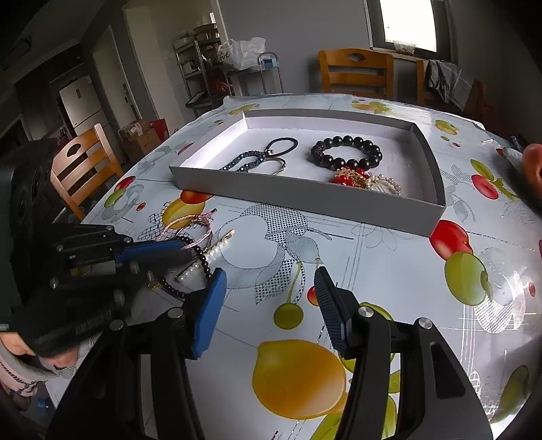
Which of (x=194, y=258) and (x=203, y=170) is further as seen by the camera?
(x=203, y=170)

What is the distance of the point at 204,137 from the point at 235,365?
281 millimetres

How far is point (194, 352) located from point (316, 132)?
317 mm

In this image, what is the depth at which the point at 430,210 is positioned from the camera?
0.12 meters

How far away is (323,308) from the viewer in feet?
0.31

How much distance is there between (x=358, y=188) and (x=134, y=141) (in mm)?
2092

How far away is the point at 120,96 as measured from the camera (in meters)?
2.09

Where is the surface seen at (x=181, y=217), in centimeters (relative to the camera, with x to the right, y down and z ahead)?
(-9.7, -0.5, 21.8)

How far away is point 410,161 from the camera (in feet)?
0.70

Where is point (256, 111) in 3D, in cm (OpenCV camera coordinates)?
(-2.0, -19.3, 32.7)

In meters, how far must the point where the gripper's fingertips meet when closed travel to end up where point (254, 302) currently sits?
0.02

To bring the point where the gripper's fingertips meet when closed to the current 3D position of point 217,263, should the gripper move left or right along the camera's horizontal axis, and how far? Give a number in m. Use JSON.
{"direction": "left", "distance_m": 0.043}

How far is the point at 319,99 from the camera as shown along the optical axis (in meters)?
0.45

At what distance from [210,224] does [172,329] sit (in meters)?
0.14

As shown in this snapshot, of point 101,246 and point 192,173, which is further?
point 192,173

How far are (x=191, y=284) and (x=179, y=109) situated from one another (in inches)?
100.66

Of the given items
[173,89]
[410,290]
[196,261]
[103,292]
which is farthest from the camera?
[173,89]

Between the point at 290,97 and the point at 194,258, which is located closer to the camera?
the point at 194,258

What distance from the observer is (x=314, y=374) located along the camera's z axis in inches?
3.78

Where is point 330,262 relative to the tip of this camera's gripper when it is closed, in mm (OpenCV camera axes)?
(45, -6, 19)

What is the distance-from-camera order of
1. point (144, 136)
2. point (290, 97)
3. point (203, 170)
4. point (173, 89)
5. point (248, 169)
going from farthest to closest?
point (173, 89) → point (144, 136) → point (290, 97) → point (248, 169) → point (203, 170)

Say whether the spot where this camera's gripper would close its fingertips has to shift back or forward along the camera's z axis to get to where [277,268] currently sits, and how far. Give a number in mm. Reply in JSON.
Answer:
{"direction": "forward", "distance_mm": 25}

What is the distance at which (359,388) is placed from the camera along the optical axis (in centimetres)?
4.0

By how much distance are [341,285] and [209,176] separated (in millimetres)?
161

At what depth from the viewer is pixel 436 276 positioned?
117 millimetres

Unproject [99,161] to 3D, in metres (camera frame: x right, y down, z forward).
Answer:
(-0.932, -0.335, 0.830)

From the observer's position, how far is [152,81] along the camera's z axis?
158.3 centimetres
